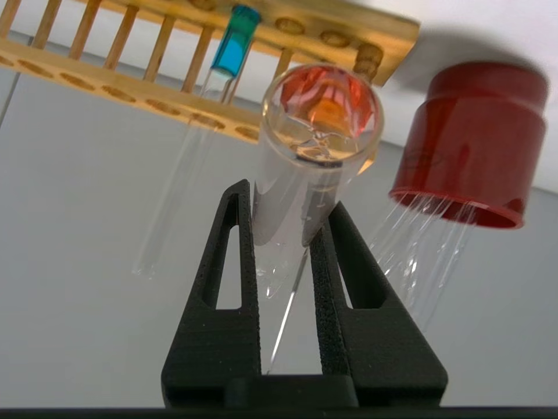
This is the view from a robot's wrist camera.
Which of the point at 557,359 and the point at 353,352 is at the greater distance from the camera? the point at 557,359
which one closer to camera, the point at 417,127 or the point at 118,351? the point at 417,127
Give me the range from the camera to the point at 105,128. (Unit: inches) 16.9 inches
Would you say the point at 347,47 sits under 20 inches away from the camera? yes
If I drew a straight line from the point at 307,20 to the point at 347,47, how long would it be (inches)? 1.3 inches
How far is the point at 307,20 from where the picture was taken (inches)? 8.9 inches
